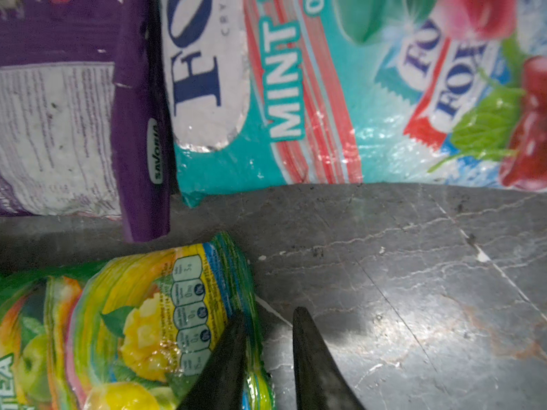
### How far into the scene is point (x=531, y=103), counting from the camera (centimeters)? No need to be exact.
6 centimeters

### Which is farther from the spot the photo was taken from, point (x=269, y=18) or point (x=332, y=340)?
point (x=332, y=340)

### How far away does point (x=192, y=111) sit from the point where this was shot (centimeters)? No need to be exact.
7 centimeters

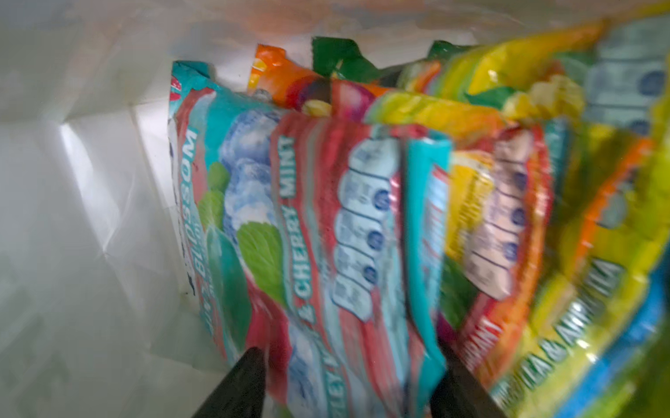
### How far into the scene is point (x=235, y=237), counting from the camera (centimeters)? No need to be exact.
10 centimeters

### Which is farther from the spot the photo was taken from, point (x=213, y=105) or point (x=330, y=305)?
point (x=213, y=105)

### How far away does point (x=509, y=194) sit from the point where this was shot (centimeters)? No need to be exact.
7 centimeters

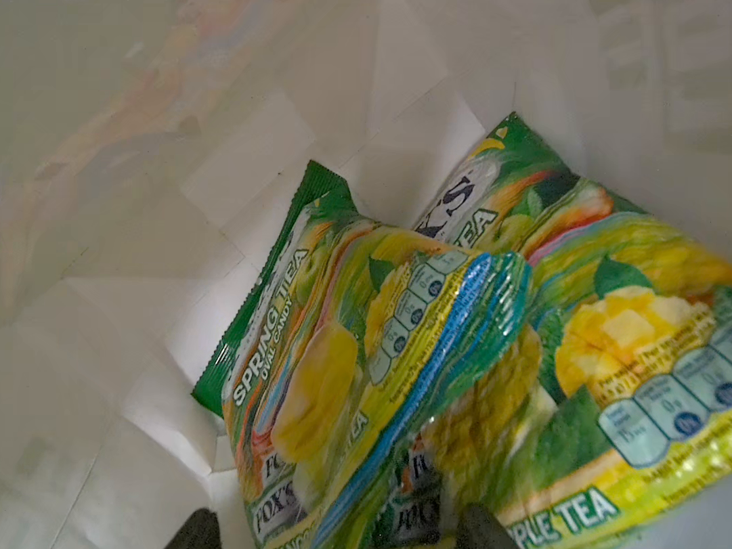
### How far into the scene is point (x=638, y=239), counting from the camera (centimeters)? No need to be exact.
13 centimeters

### How far away does point (x=637, y=381) sit from the point where this was shot (centimeters)? No need to be exact.
11 centimeters

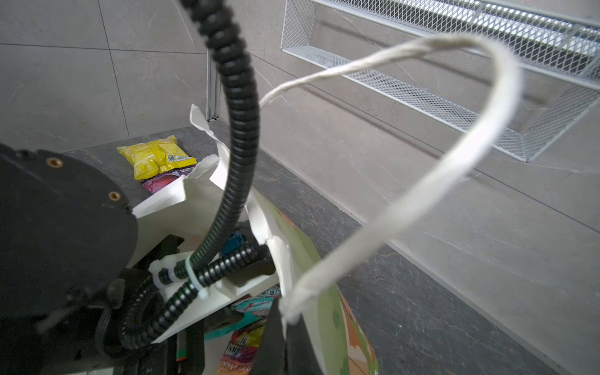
### How far into the scene is point (x=88, y=69), counting from the camera (centimeters)? No need to be exact.
49 centimeters

### How far away does point (x=241, y=191) sit from the point where this was shot (centimeters)? No need to be exact.
9 centimeters

